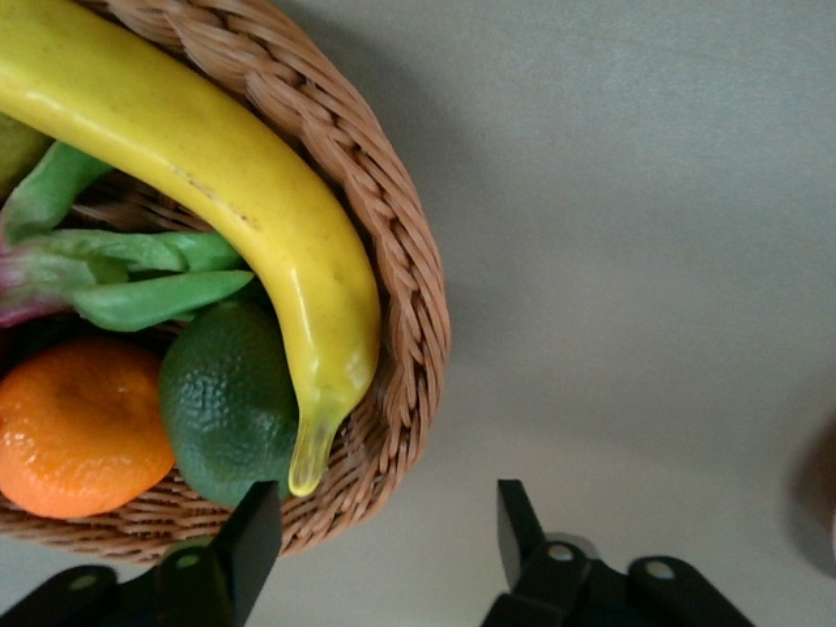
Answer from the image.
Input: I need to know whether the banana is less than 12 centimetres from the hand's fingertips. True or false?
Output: False.
